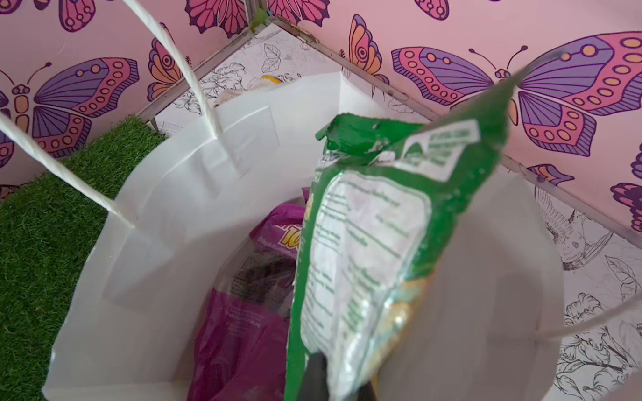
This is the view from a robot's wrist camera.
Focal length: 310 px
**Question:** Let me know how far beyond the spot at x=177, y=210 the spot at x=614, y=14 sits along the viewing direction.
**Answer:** ~0.114 meters

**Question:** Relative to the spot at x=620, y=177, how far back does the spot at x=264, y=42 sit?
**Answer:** ~0.165 meters

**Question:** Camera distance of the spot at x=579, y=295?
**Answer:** ~0.391 meters

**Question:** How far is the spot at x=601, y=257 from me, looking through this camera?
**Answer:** ~0.410 meters

